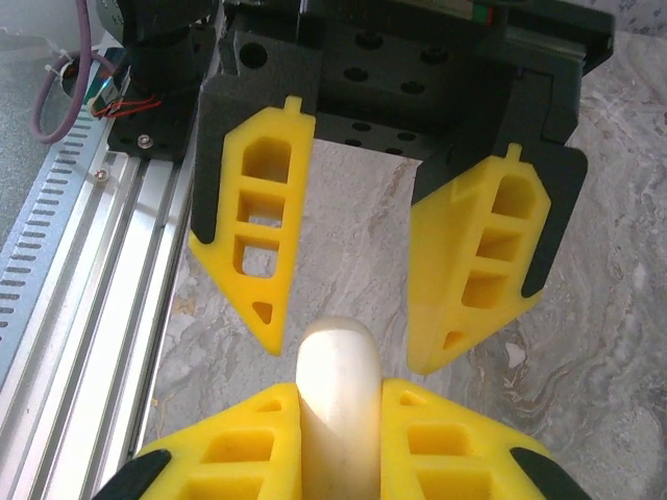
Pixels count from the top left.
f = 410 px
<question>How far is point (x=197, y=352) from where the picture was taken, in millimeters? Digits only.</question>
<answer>310</answer>
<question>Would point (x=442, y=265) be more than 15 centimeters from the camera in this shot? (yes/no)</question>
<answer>no</answer>
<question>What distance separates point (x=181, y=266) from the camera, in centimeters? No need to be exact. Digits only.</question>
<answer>34</answer>
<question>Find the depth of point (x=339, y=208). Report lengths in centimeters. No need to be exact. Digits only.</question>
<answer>39</answer>
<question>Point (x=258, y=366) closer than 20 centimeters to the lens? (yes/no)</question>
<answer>no</answer>
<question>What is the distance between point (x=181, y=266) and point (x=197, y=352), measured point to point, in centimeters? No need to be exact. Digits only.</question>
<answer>8</answer>
